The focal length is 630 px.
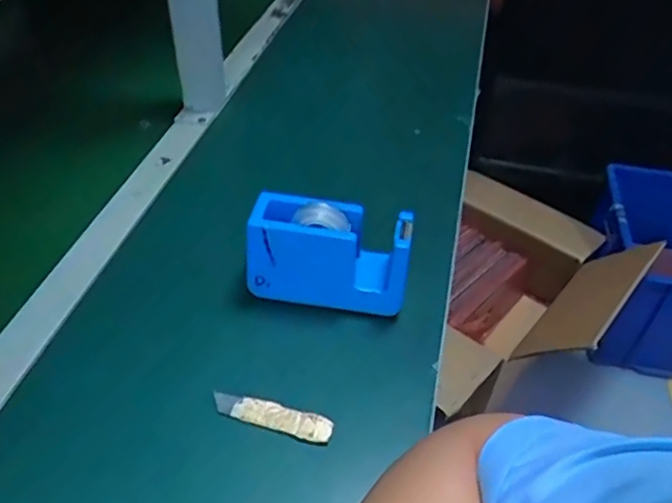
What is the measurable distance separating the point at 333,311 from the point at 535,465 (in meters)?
0.241

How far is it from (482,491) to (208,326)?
260mm

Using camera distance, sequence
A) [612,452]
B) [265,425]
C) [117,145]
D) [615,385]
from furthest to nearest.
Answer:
1. [615,385]
2. [117,145]
3. [265,425]
4. [612,452]

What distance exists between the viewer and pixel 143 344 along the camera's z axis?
0.495m

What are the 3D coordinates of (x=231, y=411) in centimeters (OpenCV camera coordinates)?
(-7.4, 11.4, 45.0)

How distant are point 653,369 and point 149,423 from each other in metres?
1.308

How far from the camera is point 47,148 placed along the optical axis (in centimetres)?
76.1

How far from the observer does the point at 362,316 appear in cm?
52.7

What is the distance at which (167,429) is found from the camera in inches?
17.40

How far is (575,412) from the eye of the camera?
155.1cm

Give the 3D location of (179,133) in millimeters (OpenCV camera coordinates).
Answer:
(-180, -136, 723)

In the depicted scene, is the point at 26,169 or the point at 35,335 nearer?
the point at 35,335

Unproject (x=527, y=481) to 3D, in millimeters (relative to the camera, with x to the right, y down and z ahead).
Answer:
(95, 114, 311)

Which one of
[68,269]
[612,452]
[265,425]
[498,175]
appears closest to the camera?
[612,452]

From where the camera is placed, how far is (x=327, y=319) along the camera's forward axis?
52.9 cm

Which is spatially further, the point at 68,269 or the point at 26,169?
the point at 26,169

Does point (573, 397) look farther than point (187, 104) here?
Yes

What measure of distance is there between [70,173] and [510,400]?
1.172 m

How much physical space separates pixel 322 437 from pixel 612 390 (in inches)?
49.96

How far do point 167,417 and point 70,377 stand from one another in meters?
0.085

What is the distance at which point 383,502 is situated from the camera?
37.9 centimetres

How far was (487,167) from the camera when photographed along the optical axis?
1745 mm

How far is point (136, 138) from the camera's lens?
0.726 meters
